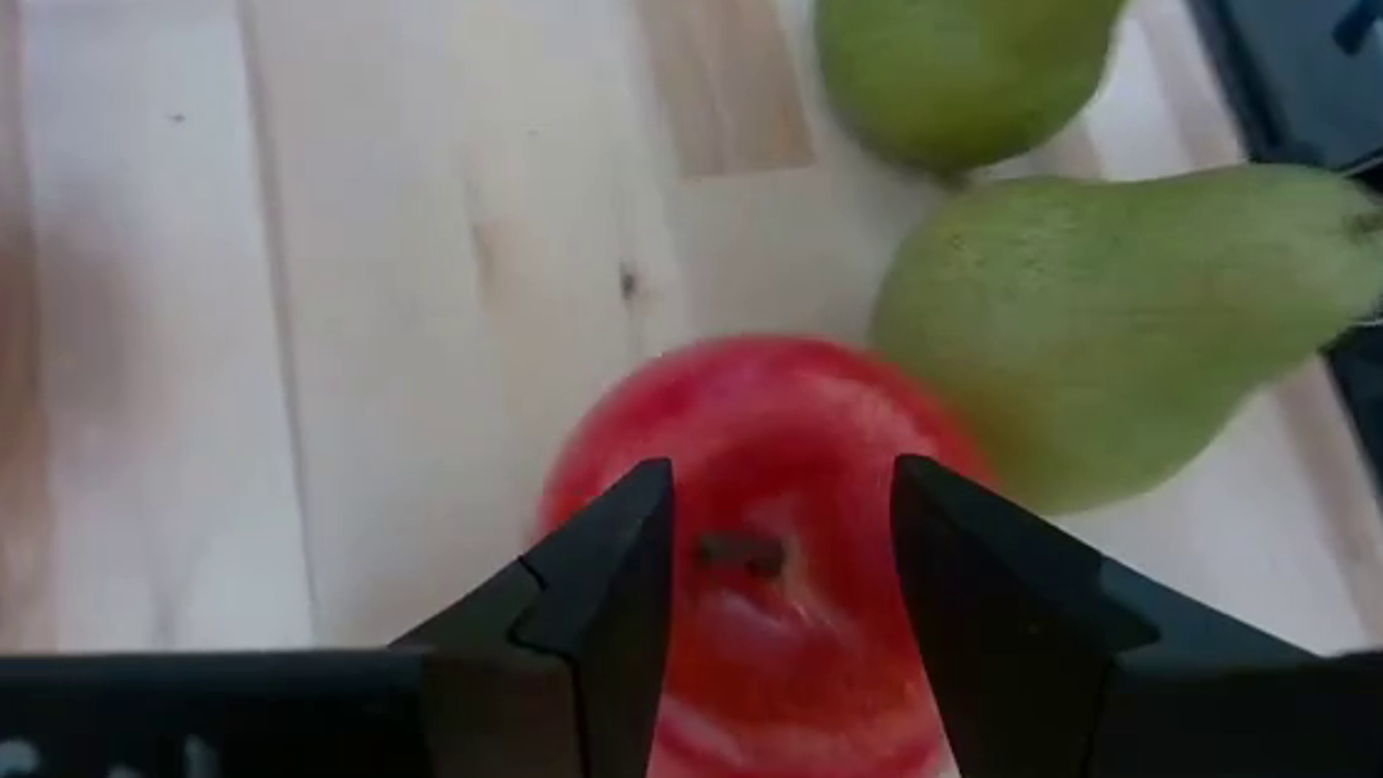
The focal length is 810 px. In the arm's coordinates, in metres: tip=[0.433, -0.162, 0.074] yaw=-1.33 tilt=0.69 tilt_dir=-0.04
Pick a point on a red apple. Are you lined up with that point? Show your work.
Red apple: at (781, 417)
Where the gripper would land, going straight down: (764, 503)
Error right in the picture ≈ 0.002 m
Error up in the picture ≈ 0.013 m
Picture right, in the arm's axes = (cos(yaw), sin(yaw)) = (cos(-1.33), sin(-1.33)) = (0.238, -0.971)
Picture up, in the arm's axes = (-sin(yaw), cos(yaw)) = (0.971, 0.238)
Move = error right * picture right + error up * picture up = 0.002 * (0.238, -0.971) + 0.013 * (0.971, 0.238) = (0.013, 0.001) m
Target = tip + move = (0.433, -0.162) + (0.013, 0.001) = (0.446, -0.161) m
Length of the move = sqrt(0.013^2 + 0.001^2) = 0.013 m
Lined up (within 0.02 m)? 0.013 < 0.02, so yes
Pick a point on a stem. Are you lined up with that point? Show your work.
Stem: at (727, 548)
Where the gripper would land, going straight down: (764, 503)
Error right in the picture ≈ -0.005 m
Error up in the picture ≈ -0.007 m
Picture right, in the arm's axes = (cos(yaw), sin(yaw)) = (cos(-1.33), sin(-1.33)) = (0.238, -0.971)
Picture up, in the arm's axes = (-sin(yaw), cos(yaw)) = (0.971, 0.238)
Move = error right * picture right + error up * picture up = -0.005 * (0.238, -0.971) + (-0.007) * (0.971, 0.238) = (-0.008, 0.003) m
Target = tip + move = (0.433, -0.162) + (-0.008, 0.003) = (0.425, -0.159) m
Length of the move = sqrt((-0.008)^2 + 0.003^2) = 0.009 m
Lined up (within 0.02 m)? 0.009 < 0.02, so yes
